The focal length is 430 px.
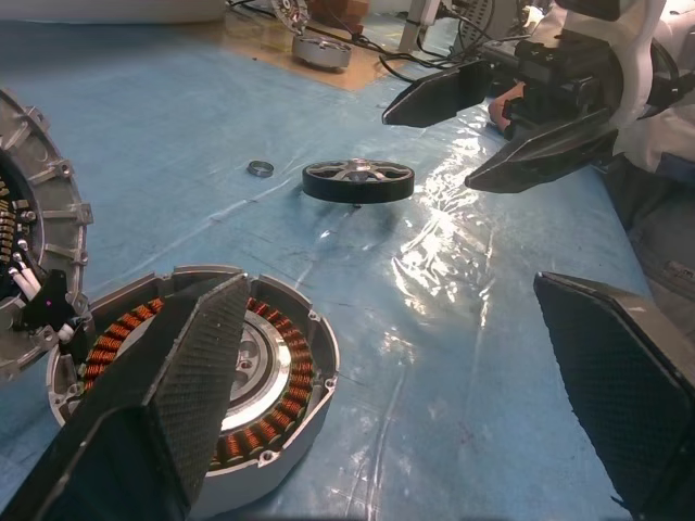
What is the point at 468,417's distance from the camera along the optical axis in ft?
0.64

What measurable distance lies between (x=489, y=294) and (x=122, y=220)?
0.23 meters

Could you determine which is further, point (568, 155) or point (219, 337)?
point (568, 155)

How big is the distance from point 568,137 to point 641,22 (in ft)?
0.25

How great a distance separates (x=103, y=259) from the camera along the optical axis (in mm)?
215

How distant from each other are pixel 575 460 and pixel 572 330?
0.452 ft

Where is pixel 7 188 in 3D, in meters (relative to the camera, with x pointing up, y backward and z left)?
(0.022, -0.124, 0.101)

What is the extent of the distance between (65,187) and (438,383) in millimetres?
175

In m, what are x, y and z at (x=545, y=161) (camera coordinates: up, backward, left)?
(0.044, -0.184, -0.085)

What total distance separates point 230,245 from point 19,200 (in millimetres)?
129

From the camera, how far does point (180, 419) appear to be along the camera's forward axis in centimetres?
6.7

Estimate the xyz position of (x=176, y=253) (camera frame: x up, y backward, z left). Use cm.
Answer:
(0.5, -23.5, 9.5)

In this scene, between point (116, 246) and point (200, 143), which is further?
point (200, 143)

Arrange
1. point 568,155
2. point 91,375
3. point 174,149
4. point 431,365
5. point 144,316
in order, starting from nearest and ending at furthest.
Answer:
point 91,375, point 144,316, point 568,155, point 431,365, point 174,149

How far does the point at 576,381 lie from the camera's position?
88 millimetres

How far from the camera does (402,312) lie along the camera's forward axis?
24.2cm

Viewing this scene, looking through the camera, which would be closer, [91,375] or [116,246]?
[91,375]

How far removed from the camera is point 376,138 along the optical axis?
461 mm

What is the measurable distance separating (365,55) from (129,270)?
726 mm

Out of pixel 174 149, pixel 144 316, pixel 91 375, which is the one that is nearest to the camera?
pixel 91 375

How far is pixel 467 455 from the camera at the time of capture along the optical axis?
17.9cm

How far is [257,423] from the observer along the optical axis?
0.14 m

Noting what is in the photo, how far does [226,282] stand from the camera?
0.09 meters
